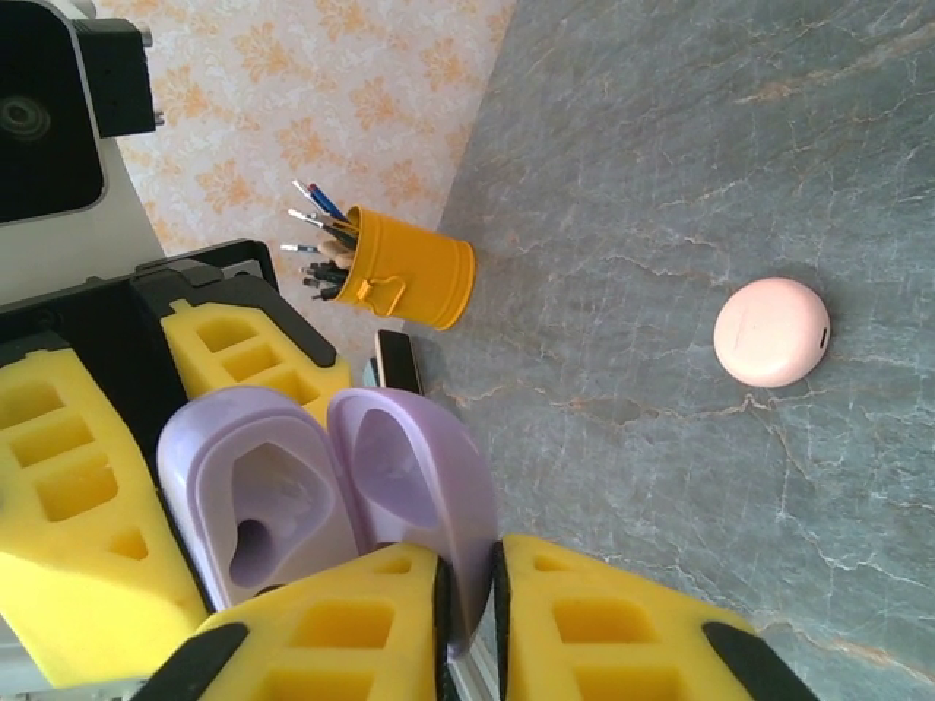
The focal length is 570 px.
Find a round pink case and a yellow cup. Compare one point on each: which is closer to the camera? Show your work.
Round pink case: at (775, 324), depth ~ 24.5 cm
Yellow cup: at (411, 273), depth ~ 50.8 cm
Comparison: 24.5 < 50.8
Closer: round pink case
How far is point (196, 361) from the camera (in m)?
0.11
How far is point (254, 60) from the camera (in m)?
0.59
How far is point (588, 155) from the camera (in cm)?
42.5
